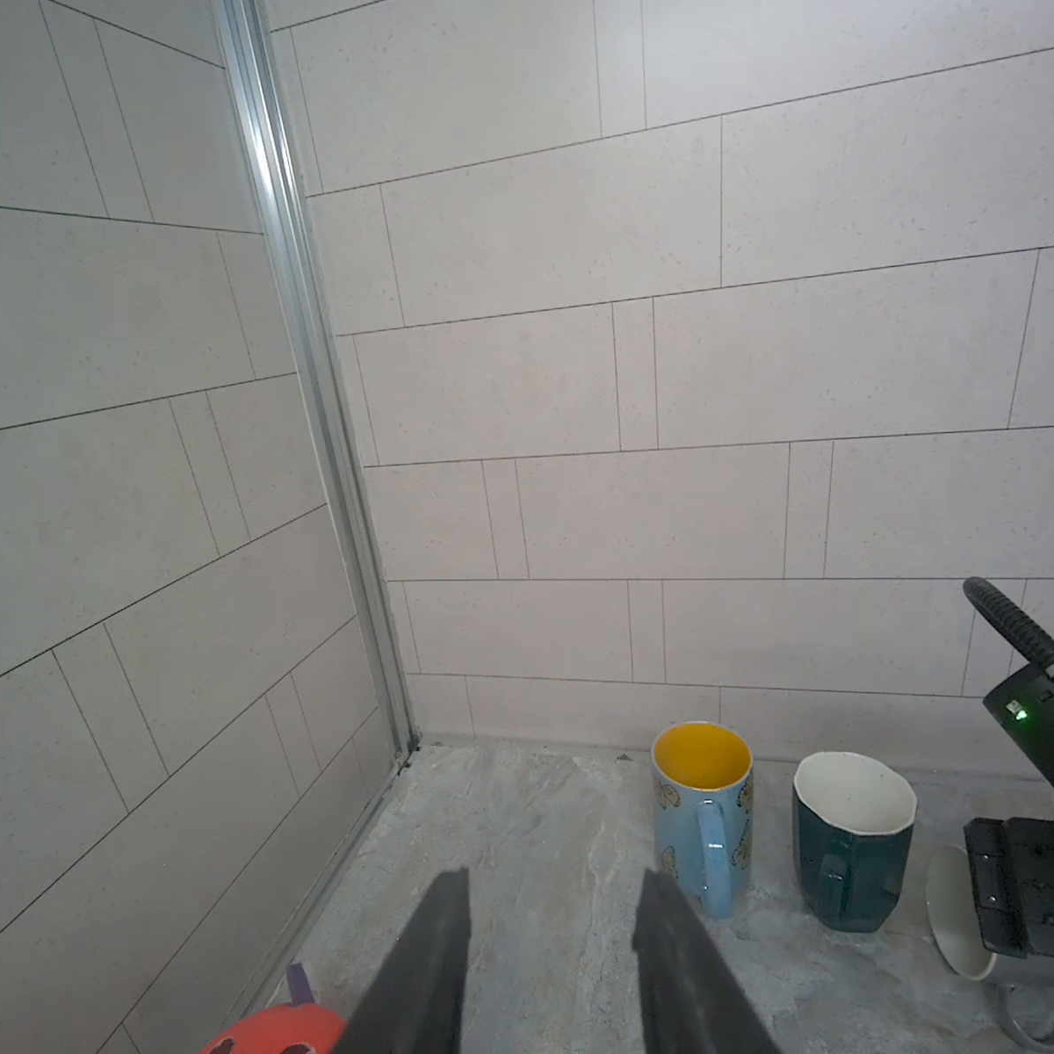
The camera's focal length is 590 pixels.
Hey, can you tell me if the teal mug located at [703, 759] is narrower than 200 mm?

yes

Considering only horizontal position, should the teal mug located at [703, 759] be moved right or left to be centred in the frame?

left

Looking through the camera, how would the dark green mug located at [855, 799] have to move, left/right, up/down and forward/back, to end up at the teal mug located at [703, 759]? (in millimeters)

109 mm left; 13 mm up; 57 mm forward

